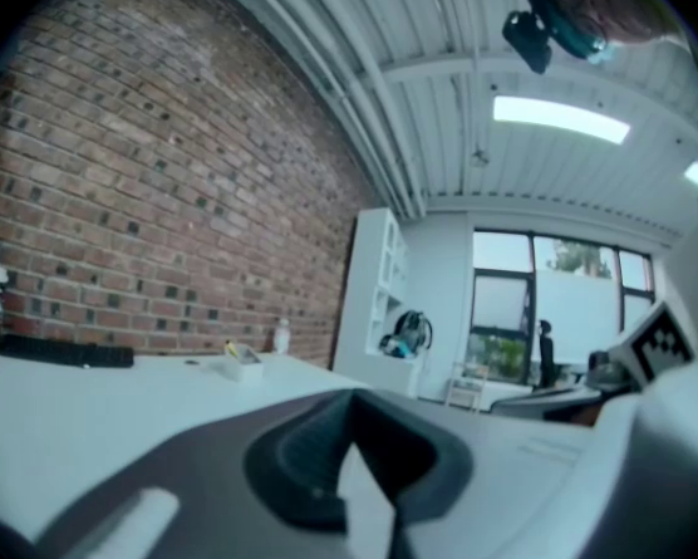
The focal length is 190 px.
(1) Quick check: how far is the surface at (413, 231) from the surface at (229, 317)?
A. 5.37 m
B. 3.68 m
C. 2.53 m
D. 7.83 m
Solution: C.
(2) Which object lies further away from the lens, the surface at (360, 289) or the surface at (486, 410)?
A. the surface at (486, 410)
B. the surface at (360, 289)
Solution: A.
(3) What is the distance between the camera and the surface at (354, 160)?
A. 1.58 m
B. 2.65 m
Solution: A.
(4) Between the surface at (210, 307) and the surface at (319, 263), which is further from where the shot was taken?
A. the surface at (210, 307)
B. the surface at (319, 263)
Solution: B.
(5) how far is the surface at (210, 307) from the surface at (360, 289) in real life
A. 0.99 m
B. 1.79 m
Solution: A.
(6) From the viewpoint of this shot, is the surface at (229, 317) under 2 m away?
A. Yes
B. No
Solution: A.
